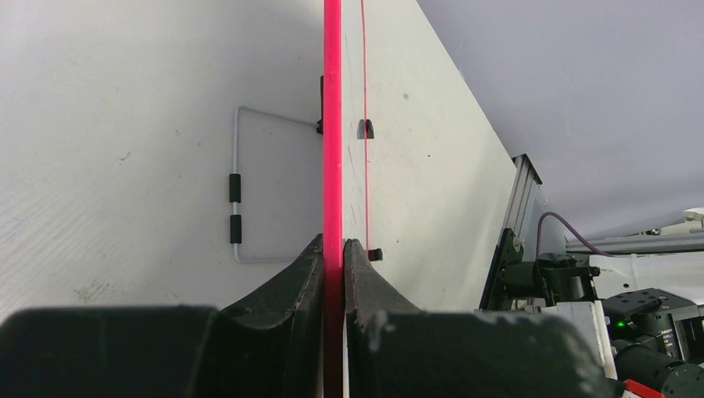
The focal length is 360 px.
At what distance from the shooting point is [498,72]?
67.4cm

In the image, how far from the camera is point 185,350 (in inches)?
1.24

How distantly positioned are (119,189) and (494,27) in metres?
0.63

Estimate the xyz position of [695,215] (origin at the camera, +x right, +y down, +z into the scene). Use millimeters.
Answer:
(696, 25, 715)

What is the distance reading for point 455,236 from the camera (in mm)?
565

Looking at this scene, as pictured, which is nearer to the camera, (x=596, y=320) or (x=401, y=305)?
(x=401, y=305)

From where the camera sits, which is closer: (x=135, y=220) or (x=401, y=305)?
(x=401, y=305)

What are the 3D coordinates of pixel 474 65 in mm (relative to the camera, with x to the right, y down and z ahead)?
(238, -265, 683)

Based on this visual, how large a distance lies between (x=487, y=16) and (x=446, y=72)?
0.377 ft

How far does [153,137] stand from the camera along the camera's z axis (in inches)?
11.40

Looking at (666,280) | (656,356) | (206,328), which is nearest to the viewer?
(206,328)

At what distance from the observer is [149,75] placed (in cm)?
29.5

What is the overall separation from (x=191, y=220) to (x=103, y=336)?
29.0cm

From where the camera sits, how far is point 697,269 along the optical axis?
17.86 inches

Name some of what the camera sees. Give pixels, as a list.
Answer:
- wire stand (237,195)

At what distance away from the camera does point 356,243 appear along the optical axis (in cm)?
13.0

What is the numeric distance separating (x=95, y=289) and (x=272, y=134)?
202 millimetres

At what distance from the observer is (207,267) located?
0.30m
